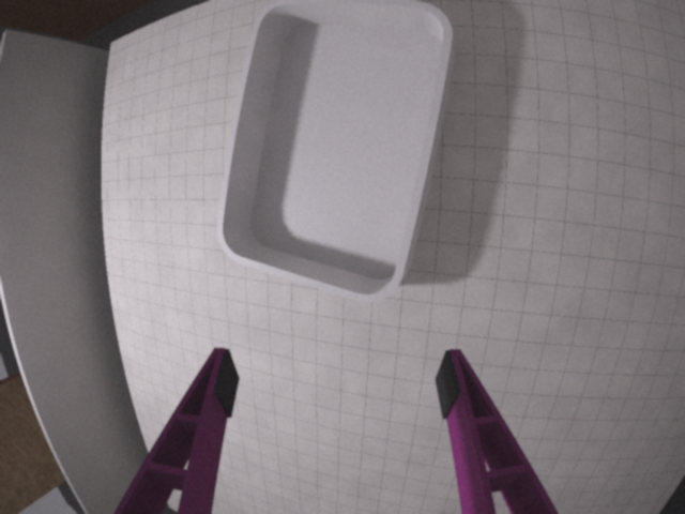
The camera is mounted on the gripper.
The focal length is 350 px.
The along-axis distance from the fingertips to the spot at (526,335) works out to 15.4 centimetres.
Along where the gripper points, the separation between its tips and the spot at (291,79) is 35.1 centimetres.
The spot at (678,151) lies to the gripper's right.
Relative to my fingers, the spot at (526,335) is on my right.
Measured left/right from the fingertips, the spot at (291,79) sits 5.5 centimetres to the left.
